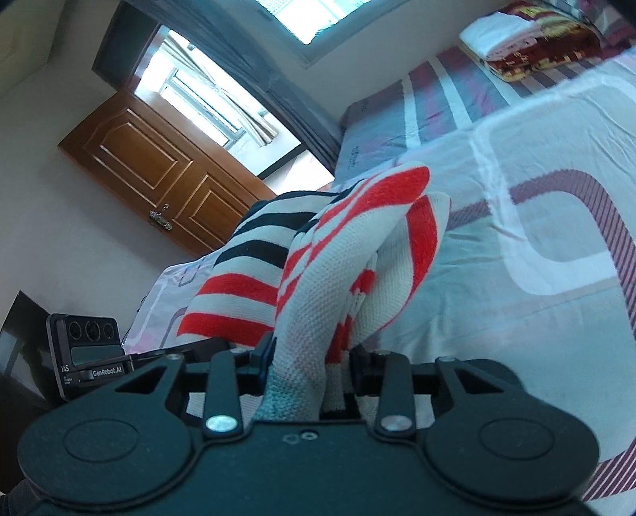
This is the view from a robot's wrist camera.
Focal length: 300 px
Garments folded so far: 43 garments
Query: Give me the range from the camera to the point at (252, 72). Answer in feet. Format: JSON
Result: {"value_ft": 4.7}
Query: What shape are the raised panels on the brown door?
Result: They are roughly rectangular, with some curved edges.
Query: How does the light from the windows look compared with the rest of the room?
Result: The windows are very bright and washed out, while the rest of the room is dimmer.
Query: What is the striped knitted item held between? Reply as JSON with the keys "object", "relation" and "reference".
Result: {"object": "striped knitted item", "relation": "between", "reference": "black gripper jaws"}
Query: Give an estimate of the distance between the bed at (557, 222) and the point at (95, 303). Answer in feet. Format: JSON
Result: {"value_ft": 7.1}
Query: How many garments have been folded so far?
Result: 43 garments have been folded so far.
